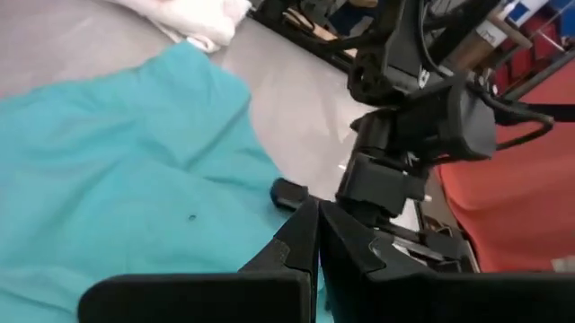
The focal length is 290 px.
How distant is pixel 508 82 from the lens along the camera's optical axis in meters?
3.975

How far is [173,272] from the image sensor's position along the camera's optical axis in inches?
10.53

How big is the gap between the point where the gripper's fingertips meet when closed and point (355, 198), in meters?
0.176

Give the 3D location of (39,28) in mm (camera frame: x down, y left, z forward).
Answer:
(-167, 306, 352)

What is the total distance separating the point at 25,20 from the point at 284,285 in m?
0.486

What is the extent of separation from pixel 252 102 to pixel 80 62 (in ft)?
0.753

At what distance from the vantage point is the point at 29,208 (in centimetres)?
24.0

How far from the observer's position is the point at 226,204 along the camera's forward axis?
13.34 inches

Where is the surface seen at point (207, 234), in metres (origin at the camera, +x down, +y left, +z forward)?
(0.073, 0.087, 0.304)

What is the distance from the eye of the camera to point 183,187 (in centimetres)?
32.3

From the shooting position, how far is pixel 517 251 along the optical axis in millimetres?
2070

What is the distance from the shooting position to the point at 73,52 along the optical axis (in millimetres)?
354

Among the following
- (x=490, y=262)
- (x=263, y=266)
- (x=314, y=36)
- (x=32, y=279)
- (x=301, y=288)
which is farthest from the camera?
(x=490, y=262)

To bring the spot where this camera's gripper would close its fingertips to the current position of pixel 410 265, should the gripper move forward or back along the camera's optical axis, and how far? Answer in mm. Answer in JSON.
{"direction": "back", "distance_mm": 49}

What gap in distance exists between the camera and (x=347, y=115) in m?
0.598

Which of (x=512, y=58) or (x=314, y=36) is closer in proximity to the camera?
(x=314, y=36)

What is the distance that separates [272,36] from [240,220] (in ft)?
1.542

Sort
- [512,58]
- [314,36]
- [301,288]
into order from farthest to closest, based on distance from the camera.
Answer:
[512,58], [314,36], [301,288]

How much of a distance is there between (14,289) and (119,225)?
80 millimetres

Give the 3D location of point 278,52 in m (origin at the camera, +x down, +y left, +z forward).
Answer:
(-0.238, 0.024, 0.615)

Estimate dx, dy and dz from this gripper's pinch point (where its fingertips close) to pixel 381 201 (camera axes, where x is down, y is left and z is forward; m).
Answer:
(0.016, -0.076, 0.166)

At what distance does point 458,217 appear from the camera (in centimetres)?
251.0

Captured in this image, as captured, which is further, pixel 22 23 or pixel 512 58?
pixel 512 58

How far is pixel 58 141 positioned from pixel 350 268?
327mm

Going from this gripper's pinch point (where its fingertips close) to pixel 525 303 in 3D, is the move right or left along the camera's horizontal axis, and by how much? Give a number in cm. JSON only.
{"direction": "right", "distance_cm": 1.9}

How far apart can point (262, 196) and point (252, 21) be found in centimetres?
45.6

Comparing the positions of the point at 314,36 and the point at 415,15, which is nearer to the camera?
the point at 415,15
